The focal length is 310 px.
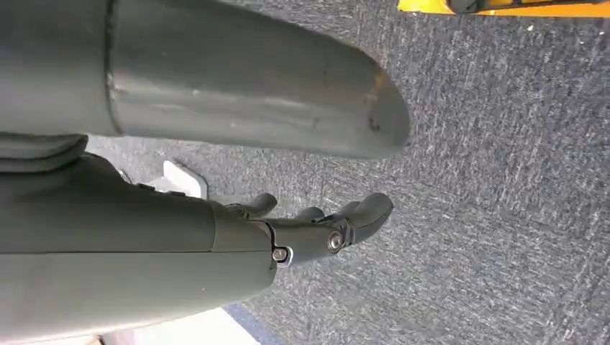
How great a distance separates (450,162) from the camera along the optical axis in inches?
18.86

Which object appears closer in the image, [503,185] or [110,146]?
[503,185]

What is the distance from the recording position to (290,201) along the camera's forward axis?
731mm

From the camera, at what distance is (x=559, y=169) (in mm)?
395

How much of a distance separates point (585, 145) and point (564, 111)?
0.156 feet

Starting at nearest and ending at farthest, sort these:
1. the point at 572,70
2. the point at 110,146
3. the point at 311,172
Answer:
the point at 572,70, the point at 311,172, the point at 110,146

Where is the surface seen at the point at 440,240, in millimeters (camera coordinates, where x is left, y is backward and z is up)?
(-225, -516, -110)

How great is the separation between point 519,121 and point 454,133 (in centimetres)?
8.3

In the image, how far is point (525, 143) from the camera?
412 millimetres

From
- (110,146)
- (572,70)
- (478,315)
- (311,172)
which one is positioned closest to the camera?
(572,70)

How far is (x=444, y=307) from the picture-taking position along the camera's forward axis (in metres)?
0.538

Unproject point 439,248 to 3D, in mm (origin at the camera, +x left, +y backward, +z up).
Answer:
(-225, -520, -124)

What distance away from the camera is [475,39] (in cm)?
42.0

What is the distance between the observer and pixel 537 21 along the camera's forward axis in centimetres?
37.2

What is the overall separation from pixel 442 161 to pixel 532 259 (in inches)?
7.27

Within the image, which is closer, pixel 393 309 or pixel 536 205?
pixel 536 205

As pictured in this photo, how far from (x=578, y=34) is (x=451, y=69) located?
13.9 centimetres

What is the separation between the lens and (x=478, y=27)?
41.3cm

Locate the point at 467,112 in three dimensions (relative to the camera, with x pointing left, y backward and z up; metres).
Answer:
(-0.234, -0.449, 0.090)

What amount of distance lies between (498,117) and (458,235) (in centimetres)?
19.1

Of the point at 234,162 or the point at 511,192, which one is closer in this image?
the point at 511,192

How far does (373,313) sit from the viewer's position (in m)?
0.639

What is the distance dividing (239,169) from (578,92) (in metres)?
0.691
